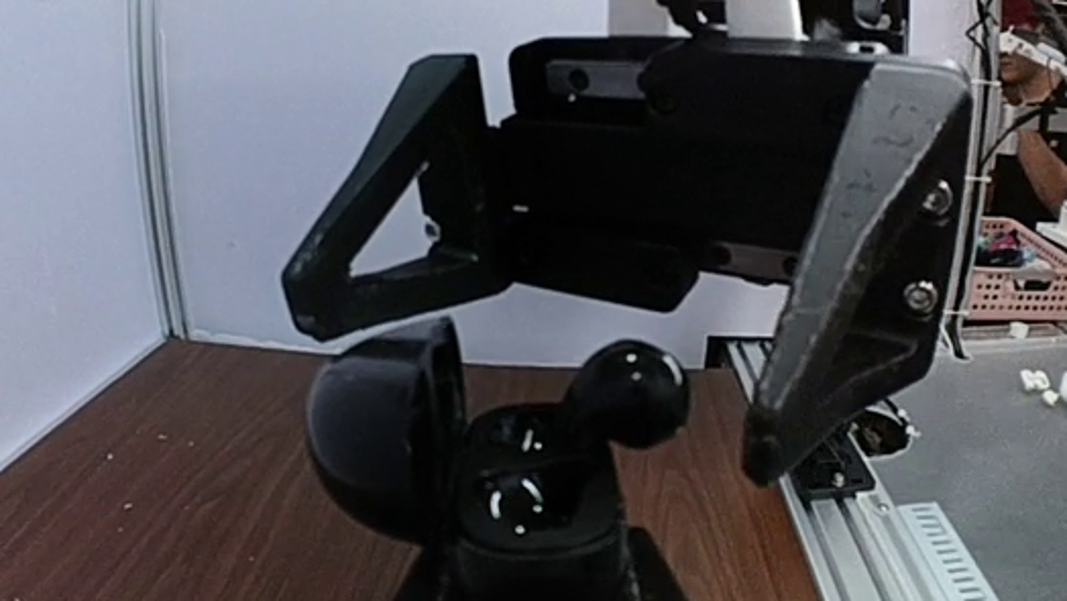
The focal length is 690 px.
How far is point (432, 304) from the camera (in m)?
0.165
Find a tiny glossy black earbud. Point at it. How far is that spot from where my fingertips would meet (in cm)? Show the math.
Where the fingertips would meet: at (540, 557), depth ≈ 9.3 cm
Tiny glossy black earbud: at (630, 396), depth ≈ 8.8 cm
Ahead = object depth − fingertip depth = 8.8 − 9.3 = -0.5 cm
Right of the fingertips ≈ 1.2 cm
Down from the fingertips ≈ -2.7 cm
Distance = √(ahead² + right² + down²) = √((-0.5)² + 1.2² + (-2.7)²) = 3.0 cm
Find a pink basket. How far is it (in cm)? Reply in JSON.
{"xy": [1000, 298], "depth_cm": 79.0}
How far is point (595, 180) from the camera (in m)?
0.175
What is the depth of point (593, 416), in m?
0.089
